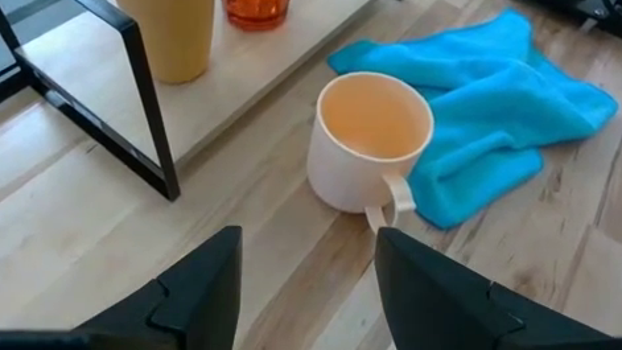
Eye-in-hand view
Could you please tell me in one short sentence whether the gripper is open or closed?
The gripper is open.
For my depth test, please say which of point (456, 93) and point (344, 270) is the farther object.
Farther: point (456, 93)
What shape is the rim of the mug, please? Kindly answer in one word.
Round
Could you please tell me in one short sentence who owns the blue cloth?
I'm afraid I can't tell from the photo who owns the blue cloth.
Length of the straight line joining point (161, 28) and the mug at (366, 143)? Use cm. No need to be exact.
It's about 20 cm.
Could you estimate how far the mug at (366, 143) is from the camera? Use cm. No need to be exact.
Around 39 cm.
